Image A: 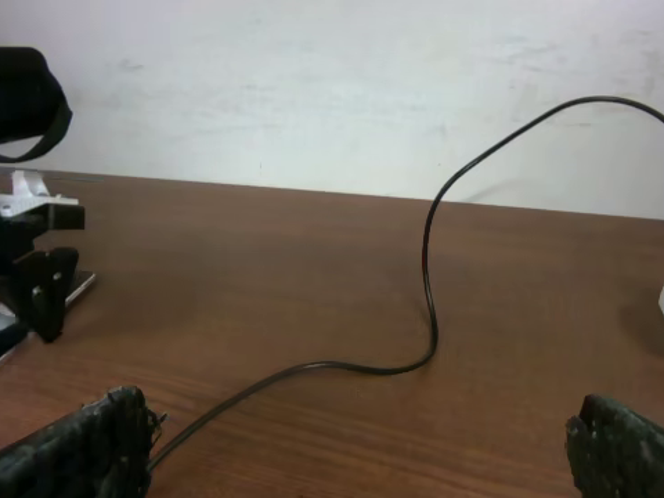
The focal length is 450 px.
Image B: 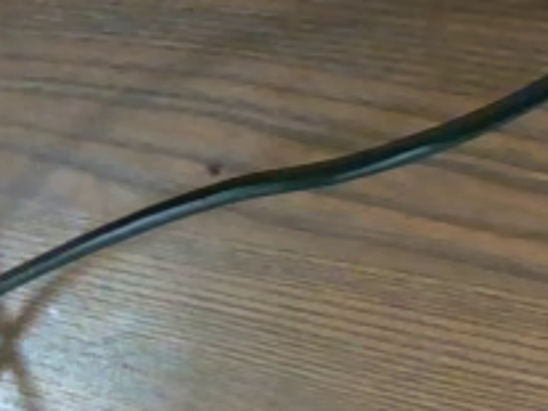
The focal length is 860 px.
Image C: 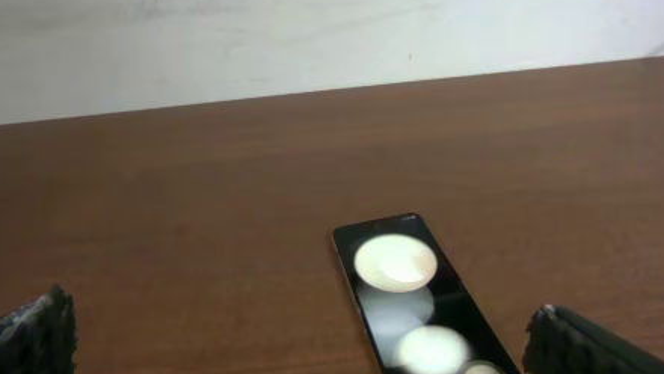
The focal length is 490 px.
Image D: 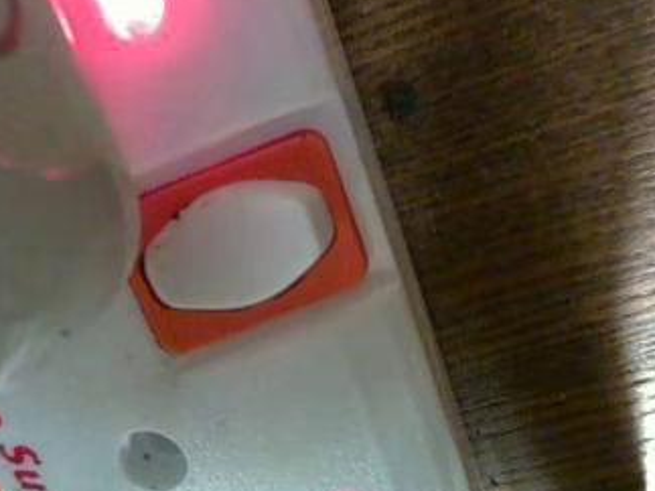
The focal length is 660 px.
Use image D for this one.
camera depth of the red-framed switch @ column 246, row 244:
6.0 cm
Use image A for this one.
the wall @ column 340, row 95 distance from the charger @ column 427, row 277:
28.3 cm
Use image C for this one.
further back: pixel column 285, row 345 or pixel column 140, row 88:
pixel column 140, row 88
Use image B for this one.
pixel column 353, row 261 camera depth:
20.9 cm
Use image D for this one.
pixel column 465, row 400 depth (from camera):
9.0 cm
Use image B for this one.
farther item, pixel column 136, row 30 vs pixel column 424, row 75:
pixel column 136, row 30
